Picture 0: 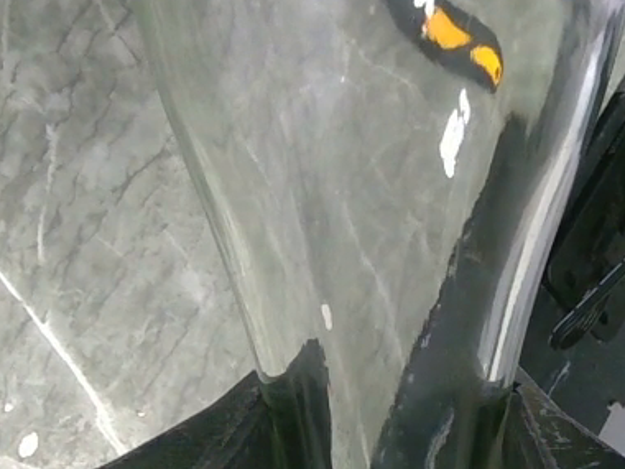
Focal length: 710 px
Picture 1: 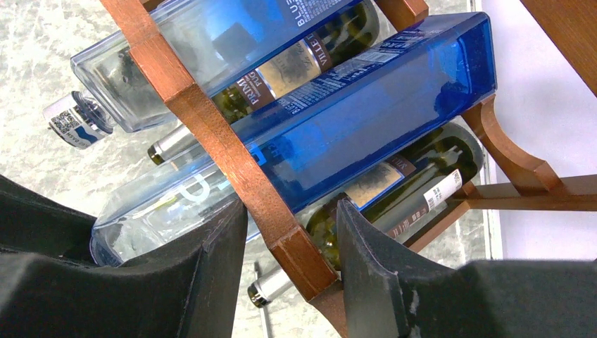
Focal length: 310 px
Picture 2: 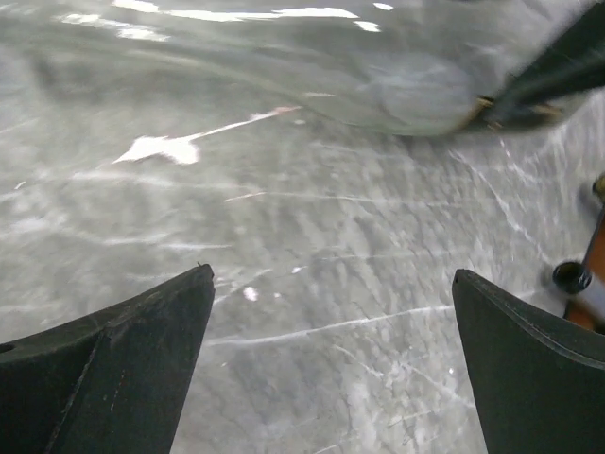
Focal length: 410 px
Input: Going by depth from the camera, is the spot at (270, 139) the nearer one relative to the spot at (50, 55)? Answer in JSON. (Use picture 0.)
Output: {"result": true}
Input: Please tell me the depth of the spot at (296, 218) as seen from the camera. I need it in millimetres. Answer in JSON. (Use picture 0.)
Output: {"result_mm": 141}
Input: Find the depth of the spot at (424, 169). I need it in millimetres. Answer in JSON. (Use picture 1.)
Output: {"result_mm": 286}
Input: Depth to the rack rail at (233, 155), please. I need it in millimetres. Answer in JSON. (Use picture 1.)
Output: {"result_mm": 133}
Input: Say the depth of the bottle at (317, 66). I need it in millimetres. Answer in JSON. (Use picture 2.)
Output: {"result_mm": 231}
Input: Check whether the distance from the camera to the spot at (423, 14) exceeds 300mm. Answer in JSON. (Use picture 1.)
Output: {"result": false}
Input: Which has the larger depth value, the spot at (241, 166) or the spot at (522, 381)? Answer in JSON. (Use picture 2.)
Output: {"result": "spot at (241, 166)"}
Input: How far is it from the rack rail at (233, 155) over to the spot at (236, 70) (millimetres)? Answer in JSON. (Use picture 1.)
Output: {"result_mm": 96}
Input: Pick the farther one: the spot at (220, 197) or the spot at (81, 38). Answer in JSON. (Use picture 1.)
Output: {"result": "spot at (81, 38)"}
